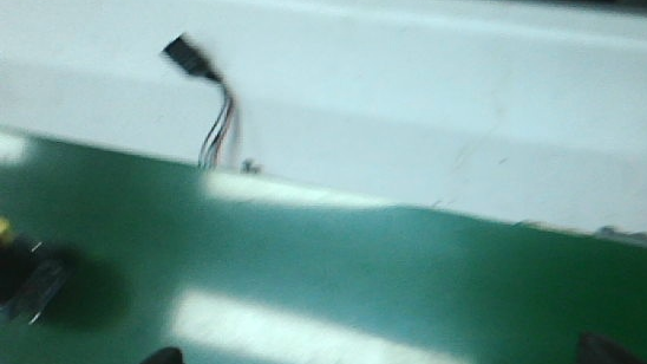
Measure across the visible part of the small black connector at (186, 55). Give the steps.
True span: about 3.9 cm
Opposite edges: (171, 42), (214, 81)
Span in pixels = sqrt((214 - 171)^2 + (81 - 42)^2) = 58 px
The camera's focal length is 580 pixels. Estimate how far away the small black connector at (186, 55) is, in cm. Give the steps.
Depth = focal length * true span / span in pixels = 580 * 3.9 / 58 = 39.0 cm
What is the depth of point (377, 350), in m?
0.252
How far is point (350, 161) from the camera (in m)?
0.350
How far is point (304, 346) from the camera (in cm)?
25.8
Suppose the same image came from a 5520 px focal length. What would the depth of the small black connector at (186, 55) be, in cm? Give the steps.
Depth = focal length * true span / span in pixels = 5520 * 3.9 / 58 = 371.2 cm
